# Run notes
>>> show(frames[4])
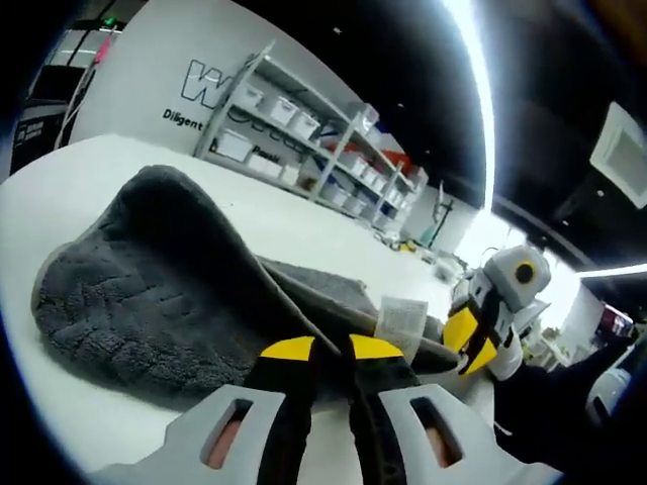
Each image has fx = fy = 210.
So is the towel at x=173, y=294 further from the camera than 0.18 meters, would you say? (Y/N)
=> N
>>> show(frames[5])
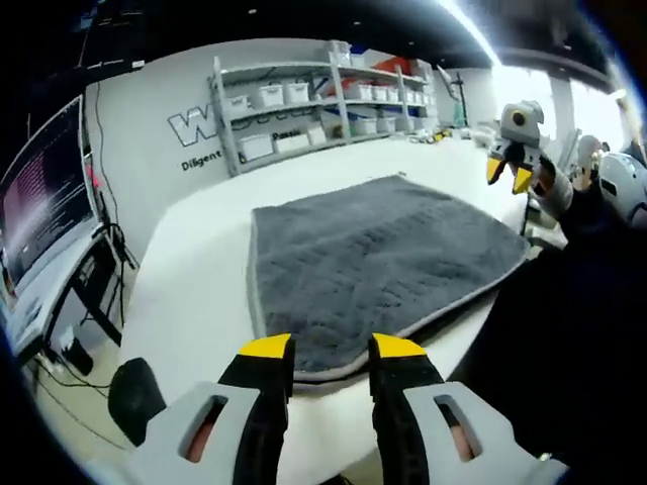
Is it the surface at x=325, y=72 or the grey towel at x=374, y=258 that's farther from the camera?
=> the surface at x=325, y=72
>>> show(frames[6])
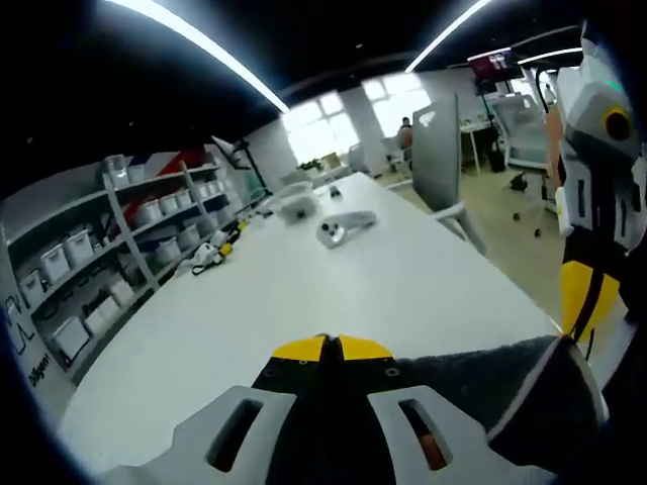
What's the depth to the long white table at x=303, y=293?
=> 0.32 meters
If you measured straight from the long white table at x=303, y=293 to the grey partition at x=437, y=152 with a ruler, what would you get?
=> 0.64 meters
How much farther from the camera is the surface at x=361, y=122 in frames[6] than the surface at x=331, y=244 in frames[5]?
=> 4.61 meters
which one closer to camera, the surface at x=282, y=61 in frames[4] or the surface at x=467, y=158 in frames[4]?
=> the surface at x=282, y=61 in frames[4]
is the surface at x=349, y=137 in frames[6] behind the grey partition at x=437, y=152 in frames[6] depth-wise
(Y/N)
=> Y
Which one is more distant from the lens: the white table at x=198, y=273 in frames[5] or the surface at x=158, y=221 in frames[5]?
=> the surface at x=158, y=221 in frames[5]
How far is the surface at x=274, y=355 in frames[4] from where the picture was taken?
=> 0.08 meters
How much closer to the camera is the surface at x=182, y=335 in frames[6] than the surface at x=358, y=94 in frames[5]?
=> 2.30 meters
